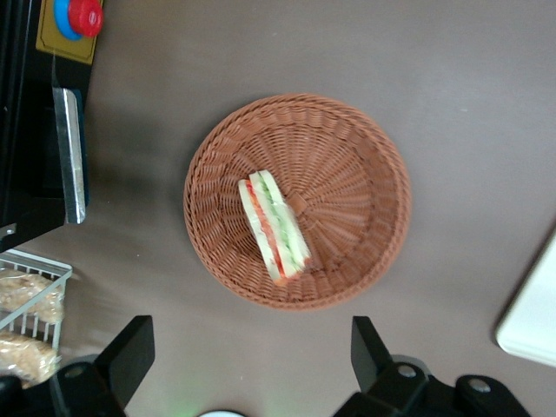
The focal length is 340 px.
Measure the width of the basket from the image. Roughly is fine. 29 centimeters
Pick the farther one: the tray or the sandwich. The tray
